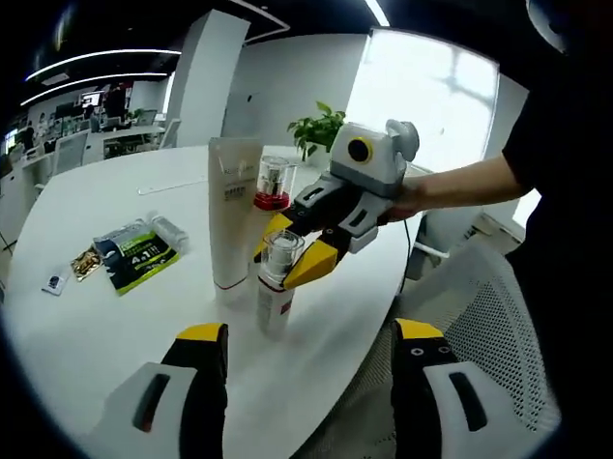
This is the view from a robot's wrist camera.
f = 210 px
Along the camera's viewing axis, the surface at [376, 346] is 0.240 m out.
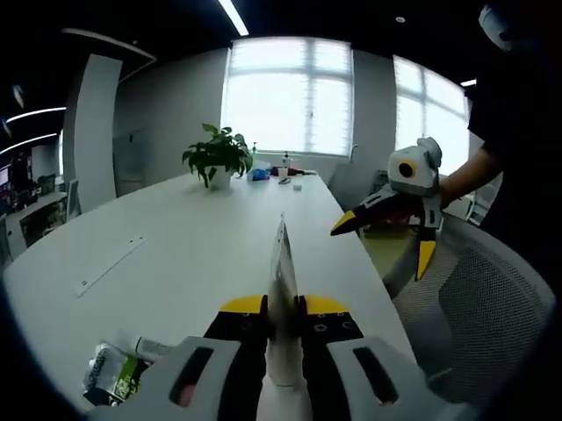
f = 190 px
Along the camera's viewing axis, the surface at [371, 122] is 2.143 m out.
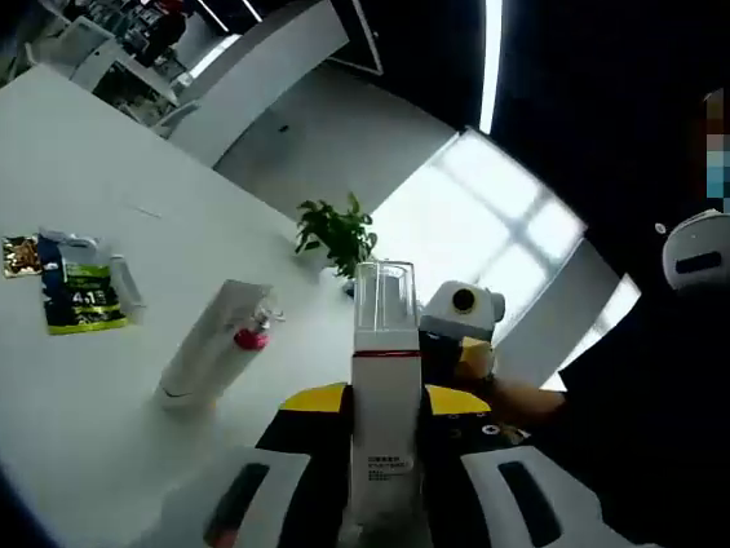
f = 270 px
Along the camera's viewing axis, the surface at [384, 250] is 2.690 m out.
